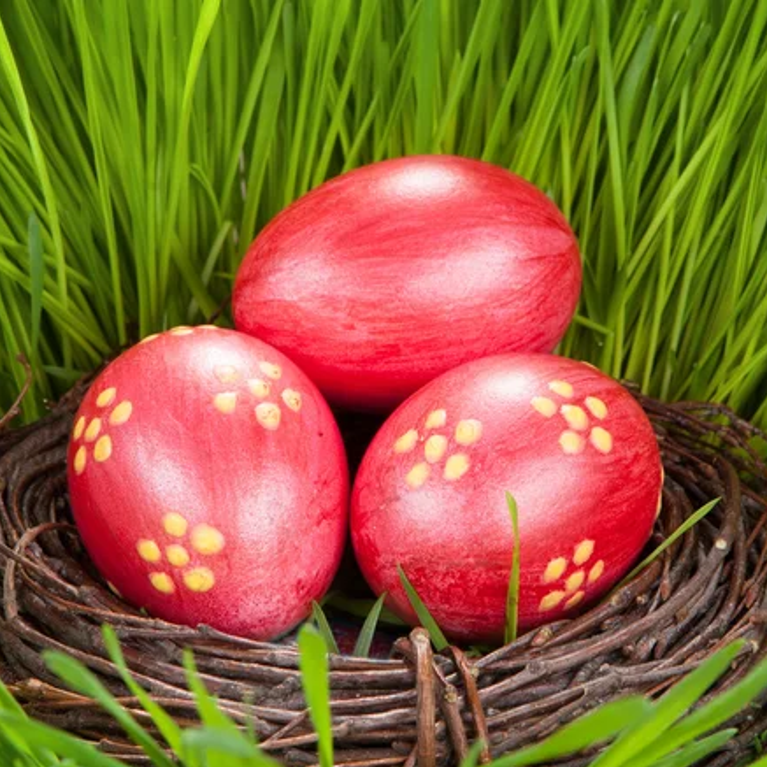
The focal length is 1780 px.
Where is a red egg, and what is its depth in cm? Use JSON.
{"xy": [409, 276], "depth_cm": 28.9}
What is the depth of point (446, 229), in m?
0.290
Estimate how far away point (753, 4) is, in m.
0.307
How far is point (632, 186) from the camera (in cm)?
32.0
